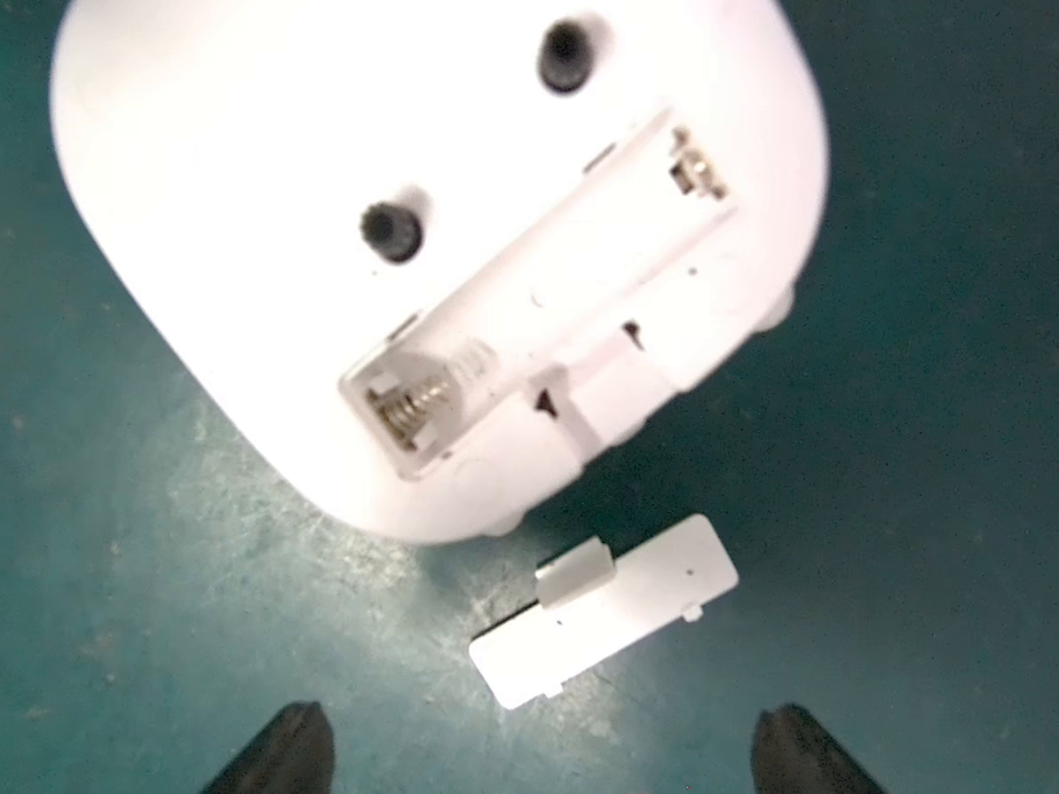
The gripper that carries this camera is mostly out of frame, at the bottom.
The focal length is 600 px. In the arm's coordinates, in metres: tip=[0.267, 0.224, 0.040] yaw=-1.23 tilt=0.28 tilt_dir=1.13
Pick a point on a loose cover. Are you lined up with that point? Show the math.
Loose cover: at (605, 611)
Going straight down, the gripper lands at: (557, 615)
Gap right in the picture ~ 0.010 m
Gap up in the picture ~ 0.002 m
Picture right, in the arm's axes = (cos(yaw), sin(yaw)) = (cos(-1.23), sin(-1.23)) = (0.334, -0.942)
Picture up, in the arm's axes = (-sin(yaw), cos(yaw)) = (0.942, 0.334)
Move = gap right * picture right + gap up * picture up = 0.010 * (0.334, -0.942) + 0.002 * (0.942, 0.334) = (0.005, -0.009) m
Target = tip + move = (0.267, 0.224) + (0.005, -0.009) = (0.272, 0.215) m
Length of the move = sqrt(0.005**2 + (-0.009)**2) = 0.010 m
Lined up (within 0.02 m)? 0.010 < 0.02, so yes
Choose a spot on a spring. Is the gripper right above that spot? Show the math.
Spring: at (421, 409)
Going straight down, the gripper lands at: (557, 615)
Gap right in the picture ~ -0.026 m
Gap up in the picture ~ 0.042 m
Picture right, in the arm's axes = (cos(yaw), sin(yaw)) = (cos(-1.23), sin(-1.23)) = (0.334, -0.942)
Picture up, in the arm's axes = (-sin(yaw), cos(yaw)) = (0.942, 0.334)
Move = gap right * picture right + gap up * picture up = -0.026 * (0.334, -0.942) + 0.042 * (0.942, 0.334) = (0.031, 0.039) m
Target = tip + move = (0.267, 0.224) + (0.031, 0.039) = (0.298, 0.263) m
Length of the move = sqrt(0.031**2 + 0.039**2) = 0.050 m
Lined up (within 0.02 m)? 0.050 >= 0.02, so no
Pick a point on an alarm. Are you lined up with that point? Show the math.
Alarm: at (414, 205)
Going straight down, the gripper lands at: (557, 615)
Gap right in the picture ~ -0.024 m
Gap up in the picture ~ 0.077 m
Picture right, in the arm's axes = (cos(yaw), sin(yaw)) = (cos(-1.23), sin(-1.23)) = (0.334, -0.942)
Picture up, in the arm's axes = (-sin(yaw), cos(yaw)) = (0.942, 0.334)
Move = gap right * picture right + gap up * picture up = -0.024 * (0.334, -0.942) + 0.077 * (0.942, 0.334) = (0.065, 0.048) m
Target = tip + move = (0.267, 0.224) + (0.065, 0.048) = (0.332, 0.272) m
Length of the move = sqrt(0.065**2 + 0.048**2) = 0.081 m
Lined up (within 0.02 m)? 0.081 >= 0.02, so no
